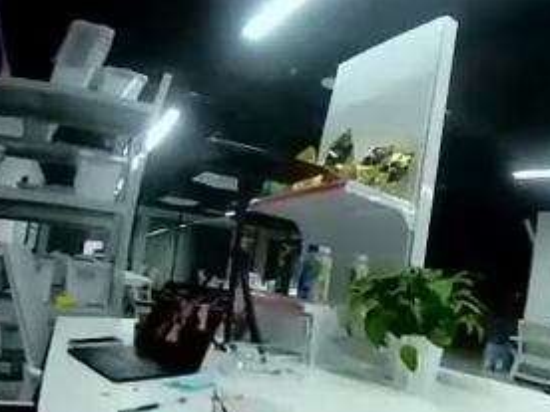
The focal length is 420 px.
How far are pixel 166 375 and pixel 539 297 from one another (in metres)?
5.701

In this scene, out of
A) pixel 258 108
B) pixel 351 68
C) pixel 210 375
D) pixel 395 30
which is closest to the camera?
pixel 210 375

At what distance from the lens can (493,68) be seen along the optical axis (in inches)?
104.11

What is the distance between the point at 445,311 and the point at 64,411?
0.845m

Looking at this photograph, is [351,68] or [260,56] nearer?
[351,68]

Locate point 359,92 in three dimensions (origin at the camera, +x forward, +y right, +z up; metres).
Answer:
(1.857, 0.350, 0.526)

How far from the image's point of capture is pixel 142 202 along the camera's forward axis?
24.106 feet

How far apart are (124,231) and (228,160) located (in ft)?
3.682

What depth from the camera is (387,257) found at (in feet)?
4.557

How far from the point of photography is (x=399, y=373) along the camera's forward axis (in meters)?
0.930

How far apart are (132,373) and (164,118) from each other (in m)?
4.182

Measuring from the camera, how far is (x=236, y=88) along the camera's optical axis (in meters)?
4.123

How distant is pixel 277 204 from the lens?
167.9 cm

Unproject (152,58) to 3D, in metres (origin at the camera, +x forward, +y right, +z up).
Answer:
(3.766, -1.249, 1.432)

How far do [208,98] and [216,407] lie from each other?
407.9 cm

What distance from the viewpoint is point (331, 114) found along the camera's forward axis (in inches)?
79.70

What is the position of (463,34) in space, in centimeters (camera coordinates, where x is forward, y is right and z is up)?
(244.1, 111.0, 120.2)

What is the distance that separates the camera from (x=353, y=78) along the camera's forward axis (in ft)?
6.363

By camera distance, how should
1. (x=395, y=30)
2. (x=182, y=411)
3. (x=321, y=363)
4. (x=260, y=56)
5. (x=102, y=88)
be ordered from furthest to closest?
(x=260, y=56), (x=395, y=30), (x=102, y=88), (x=321, y=363), (x=182, y=411)

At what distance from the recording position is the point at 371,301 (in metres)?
1.029

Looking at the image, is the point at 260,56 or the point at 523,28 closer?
the point at 523,28

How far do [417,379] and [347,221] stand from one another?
29.16 inches

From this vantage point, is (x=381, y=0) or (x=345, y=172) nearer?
(x=345, y=172)
